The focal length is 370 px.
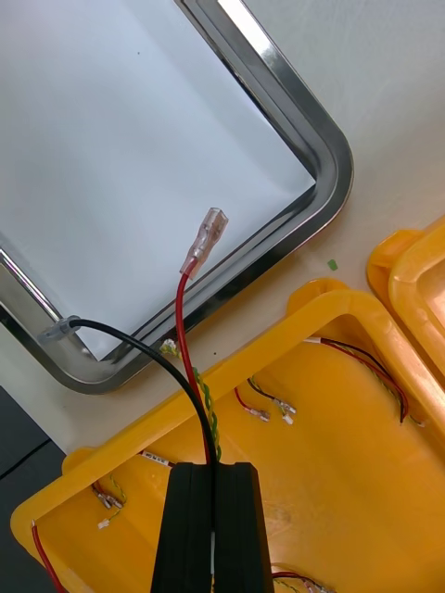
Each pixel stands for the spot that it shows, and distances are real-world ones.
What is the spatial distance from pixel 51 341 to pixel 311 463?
0.754 feet

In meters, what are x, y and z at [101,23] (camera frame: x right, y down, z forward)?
(-0.074, -0.179, 0.237)

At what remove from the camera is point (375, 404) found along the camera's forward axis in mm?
282

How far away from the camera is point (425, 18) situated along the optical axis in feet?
0.725

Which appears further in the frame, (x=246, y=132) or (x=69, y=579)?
(x=69, y=579)

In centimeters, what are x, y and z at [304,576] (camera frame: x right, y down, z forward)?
(8.2, 25.6, 32.9)

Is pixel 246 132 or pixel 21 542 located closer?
pixel 246 132

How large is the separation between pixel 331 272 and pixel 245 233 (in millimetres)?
69

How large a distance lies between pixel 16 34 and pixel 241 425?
32.6 cm

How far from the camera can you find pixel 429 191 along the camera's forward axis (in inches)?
9.63

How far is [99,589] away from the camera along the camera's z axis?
0.284 metres

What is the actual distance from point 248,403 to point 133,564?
0.186 m

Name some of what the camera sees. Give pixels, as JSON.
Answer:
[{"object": "red cable", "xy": [180, 318]}, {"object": "black cable", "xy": [140, 346]}]

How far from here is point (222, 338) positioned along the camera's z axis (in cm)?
28.6

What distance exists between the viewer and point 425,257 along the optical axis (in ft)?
0.626

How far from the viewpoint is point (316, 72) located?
0.769 ft

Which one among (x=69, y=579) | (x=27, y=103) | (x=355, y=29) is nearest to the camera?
(x=355, y=29)

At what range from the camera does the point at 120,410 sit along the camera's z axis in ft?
1.020
